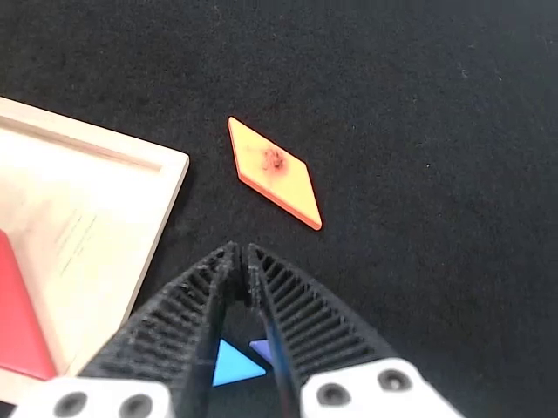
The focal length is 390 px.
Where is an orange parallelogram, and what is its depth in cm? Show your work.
Pixel: (274, 172)
Edges: (260, 193), (288, 153)
Size in pixels = √((288 − 260)² + (193 − 153)²) = 49 px
Real size ≈ 2.6 cm
Distance from the camera = focal length × real size ÷ size in pixels = 390 × 2.6 ÷ 49 = 20.7 cm
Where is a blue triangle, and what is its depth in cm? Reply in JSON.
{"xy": [234, 363], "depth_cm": 15.8}
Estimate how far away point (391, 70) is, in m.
0.259
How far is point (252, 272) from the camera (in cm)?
12.2
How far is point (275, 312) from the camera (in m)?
0.101
